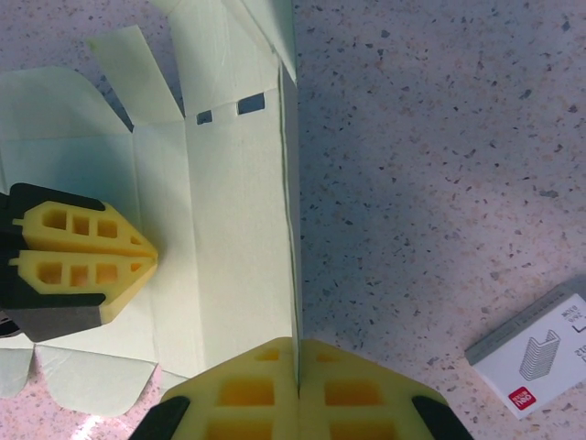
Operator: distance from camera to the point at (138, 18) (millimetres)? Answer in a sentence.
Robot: The point at (138, 18) lies at roughly 215 mm from the camera.
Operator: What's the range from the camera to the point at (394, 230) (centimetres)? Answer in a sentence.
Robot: The point at (394, 230) appears at a camera distance of 18.1 cm.
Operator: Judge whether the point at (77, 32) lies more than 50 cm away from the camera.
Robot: Nope.
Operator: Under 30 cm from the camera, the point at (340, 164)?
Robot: Yep.
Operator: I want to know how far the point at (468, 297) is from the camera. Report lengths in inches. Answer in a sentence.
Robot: The camera sees the point at (468, 297) at a depth of 6.8 in.
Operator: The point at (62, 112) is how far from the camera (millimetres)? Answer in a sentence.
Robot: The z-distance from the camera to the point at (62, 112) is 219 mm.
